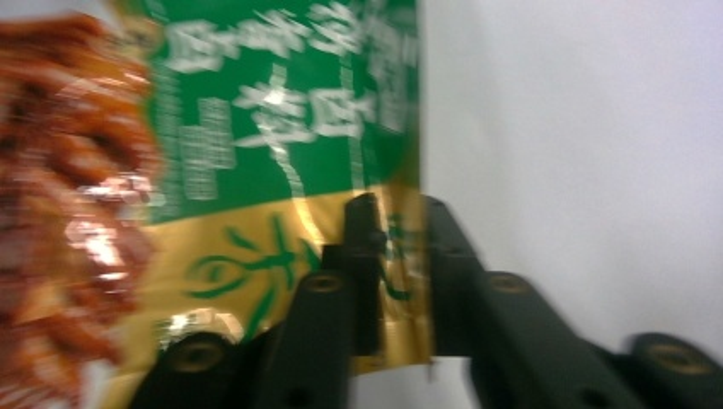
distance from camera to the pouch at pixel [401, 256] (cm) ... 9.9
distance from camera to the spot at pixel [304, 135] (cm) ... 11.3
deeper of the spot at pixel [202, 321] and the spot at pixel [287, 19] ... spot at pixel [287, 19]
